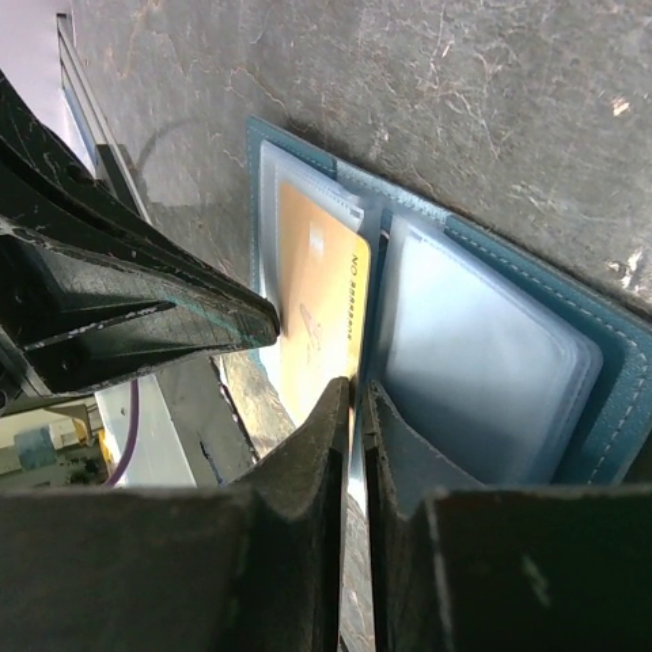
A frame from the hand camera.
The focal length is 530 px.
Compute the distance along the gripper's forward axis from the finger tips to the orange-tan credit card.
3.0 centimeters.
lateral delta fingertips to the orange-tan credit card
Left by 0.8 centimeters.
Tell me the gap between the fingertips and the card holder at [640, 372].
7.9 centimeters.
